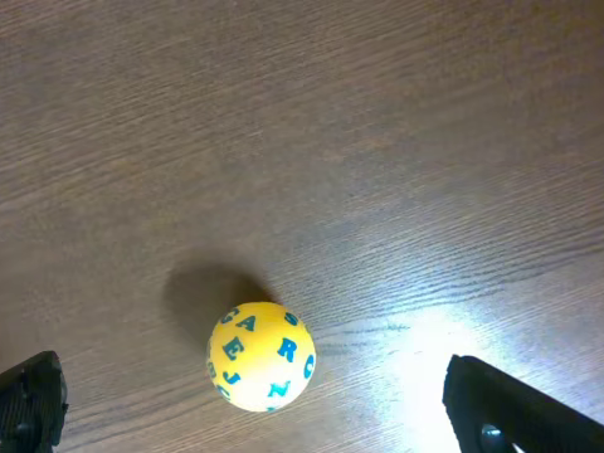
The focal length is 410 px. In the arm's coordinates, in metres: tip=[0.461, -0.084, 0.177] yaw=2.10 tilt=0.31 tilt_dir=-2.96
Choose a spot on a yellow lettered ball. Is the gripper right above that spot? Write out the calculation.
Yellow lettered ball: pixel (261, 351)
Going straight down, the gripper lands at: (230, 240)
Error right in the image ≈ 0.015 m
Error up in the image ≈ -0.053 m
Image right, in the arm's axes = (cos(yaw), sin(yaw)) = (cos(2.10), sin(2.10)) = (-0.505, 0.863)
Image up, in the arm's axes = (-sin(yaw), cos(yaw)) = (-0.863, -0.505)
Move = error right * image right + error up * image up = 0.015 * (-0.505, 0.863) + (-0.053) * (-0.863, -0.505) = (0.038, 0.040) m
Target = tip + move = (0.461, -0.084) + (0.038, 0.040) = (0.499, -0.044) m
Distance to move = sqrt(0.038^2 + 0.040^2) = 0.055 m
Lined up (within 0.02 m)? 0.055 >= 0.02, so no
